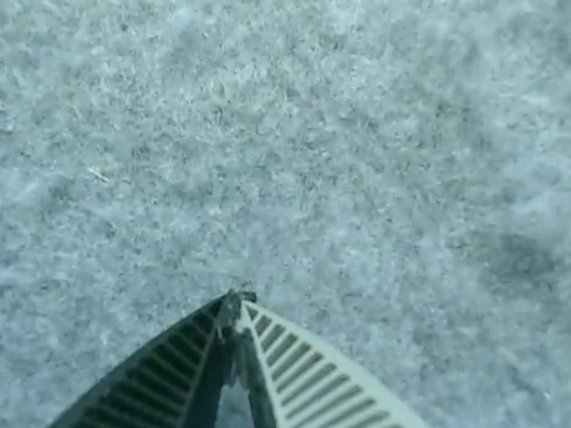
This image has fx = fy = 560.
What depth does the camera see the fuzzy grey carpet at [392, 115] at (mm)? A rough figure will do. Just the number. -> 144
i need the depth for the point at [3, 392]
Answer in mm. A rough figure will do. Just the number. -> 137
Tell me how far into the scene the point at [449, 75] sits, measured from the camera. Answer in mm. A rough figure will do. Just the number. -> 144
